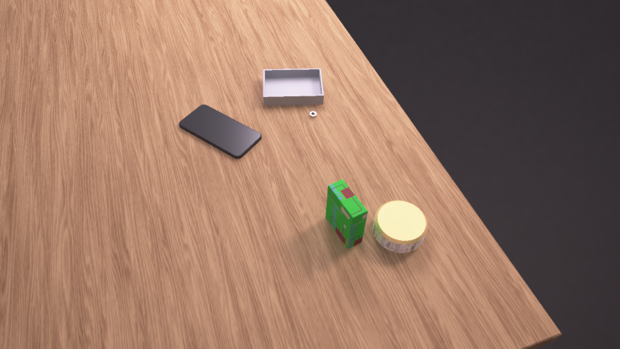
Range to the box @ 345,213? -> 28.0 in
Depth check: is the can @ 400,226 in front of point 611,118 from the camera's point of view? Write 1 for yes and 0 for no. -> 1
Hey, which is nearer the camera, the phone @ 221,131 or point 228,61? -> the phone @ 221,131
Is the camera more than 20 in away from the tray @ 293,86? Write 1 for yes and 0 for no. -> 1
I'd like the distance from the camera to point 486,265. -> 29.4 in
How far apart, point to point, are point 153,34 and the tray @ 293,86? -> 15.2 in
